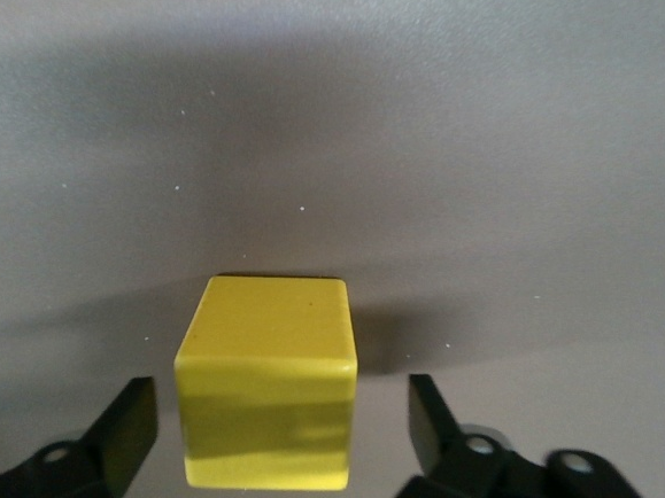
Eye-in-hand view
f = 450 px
The block at (269, 395) sits 3.5 cm from the gripper's fingertips.
